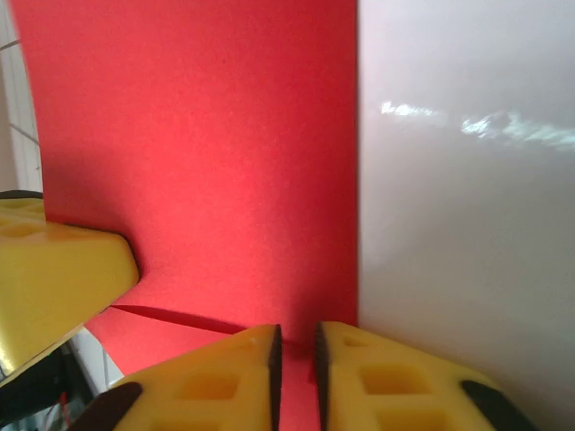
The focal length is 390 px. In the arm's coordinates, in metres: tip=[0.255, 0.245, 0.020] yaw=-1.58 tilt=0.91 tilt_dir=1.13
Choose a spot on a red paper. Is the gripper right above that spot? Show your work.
Red paper: pixel (195, 85)
Where the gripper would land: (321, 333)
Offset right in the image ≈ -0.033 m
Offset up in the image ≈ 0.065 m
Image right, in the arm's axes = (cos(yaw), sin(yaw)) = (cos(-1.58), sin(-1.58)) = (-0.009, -1.000)
Image up, in the arm's axes = (-sin(yaw), cos(yaw)) = (1.000, -0.009)
Move = offset right * image right + offset up * image up = -0.033 * (-0.009, -1.000) + 0.065 * (1.000, -0.009) = (0.065, 0.032) m
Goal = tip + move = (0.255, 0.245) + (0.065, 0.032) = (0.320, 0.277) m
Distance to move = sqrt(0.065^2 + 0.032^2) = 0.072 m
Lined up (within 0.02 m)? 0.072 >= 0.02, so no
